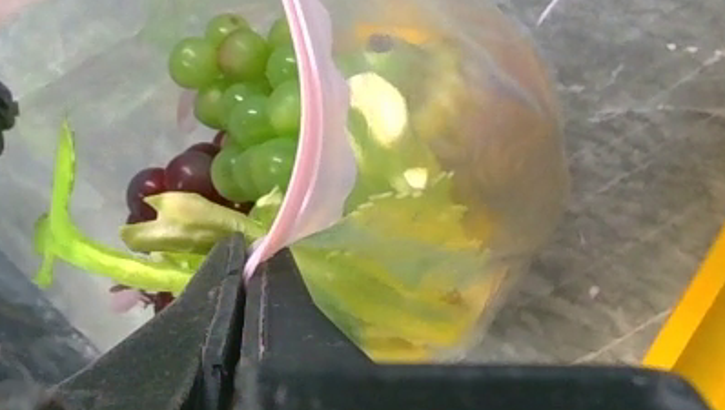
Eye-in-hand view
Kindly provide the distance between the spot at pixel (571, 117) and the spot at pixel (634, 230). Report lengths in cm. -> 7.2 cm.
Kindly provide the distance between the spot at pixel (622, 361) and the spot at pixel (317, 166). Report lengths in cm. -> 36.2 cm.
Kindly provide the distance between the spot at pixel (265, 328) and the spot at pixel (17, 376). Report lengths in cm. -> 48.1 cm.
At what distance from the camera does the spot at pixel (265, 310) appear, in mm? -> 102 mm.
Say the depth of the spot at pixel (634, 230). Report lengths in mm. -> 451 mm.
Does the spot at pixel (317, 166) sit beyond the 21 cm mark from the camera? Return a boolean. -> False
